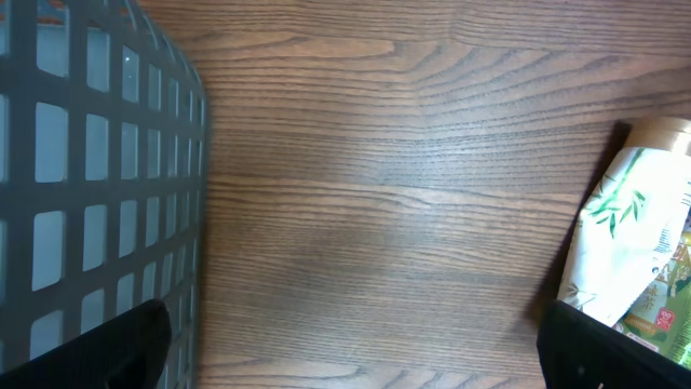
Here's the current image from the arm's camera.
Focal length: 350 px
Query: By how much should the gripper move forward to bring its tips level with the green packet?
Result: 0.128 m
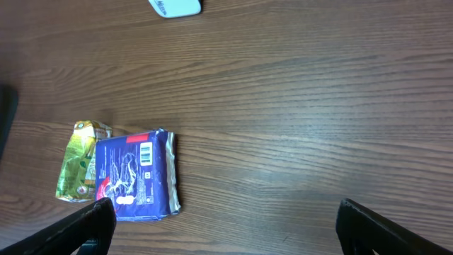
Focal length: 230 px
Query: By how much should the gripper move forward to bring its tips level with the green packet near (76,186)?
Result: 0.232 m
